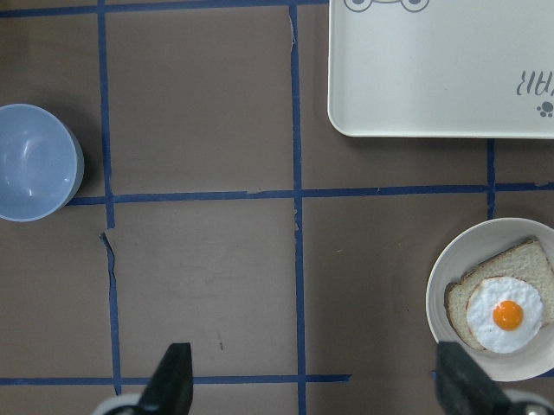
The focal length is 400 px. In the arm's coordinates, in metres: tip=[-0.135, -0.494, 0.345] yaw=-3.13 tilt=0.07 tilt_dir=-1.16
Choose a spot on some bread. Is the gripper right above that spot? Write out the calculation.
Bread: at (524, 263)
Spot straight below the gripper: (297, 243)
Gap right in the image ≈ 0.273 m
Gap up in the image ≈ -0.025 m
Image right, in the arm's axes = (cos(yaw), sin(yaw)) = (cos(-3.13), sin(-3.13)) = (-1.000, -0.012)
Image up, in the arm's axes = (-sin(yaw), cos(yaw)) = (0.012, -1.000)
Move = gap right × image right + gap up × image up = 0.273 × (-1.000, -0.012) + (-0.025) × (0.012, -1.000) = (-0.273, 0.022) m
Goal = tip + move = (-0.135, -0.494) + (-0.273, 0.022) = (-0.408, -0.472) m
Distance to move = √((-0.273)² + 0.022²) = 0.274 m
Lined up (within 0.02 m)? 0.274 ≥ 0.02, so no
